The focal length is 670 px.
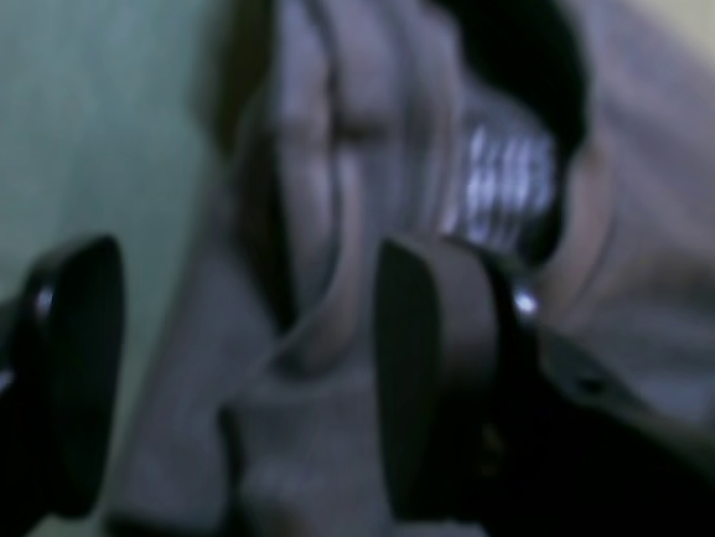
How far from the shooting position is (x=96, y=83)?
0.180 m

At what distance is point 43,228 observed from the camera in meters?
0.165

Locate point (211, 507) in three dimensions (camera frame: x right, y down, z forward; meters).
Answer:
(-0.039, 0.063, 0.170)

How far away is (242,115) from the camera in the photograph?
20.1 cm

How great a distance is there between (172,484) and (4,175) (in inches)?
3.58

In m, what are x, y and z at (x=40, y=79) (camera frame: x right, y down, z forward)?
(-0.084, -0.050, 0.172)

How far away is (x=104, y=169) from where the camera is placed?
176mm

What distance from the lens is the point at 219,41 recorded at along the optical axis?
0.663ft

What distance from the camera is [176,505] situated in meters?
0.169

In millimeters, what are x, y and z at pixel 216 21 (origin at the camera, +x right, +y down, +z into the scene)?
(-43, -73, 203)

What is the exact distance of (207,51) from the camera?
199 mm

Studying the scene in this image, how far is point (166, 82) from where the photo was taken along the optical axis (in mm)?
191

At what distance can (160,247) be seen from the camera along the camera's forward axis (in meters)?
0.181

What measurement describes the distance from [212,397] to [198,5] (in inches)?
4.54
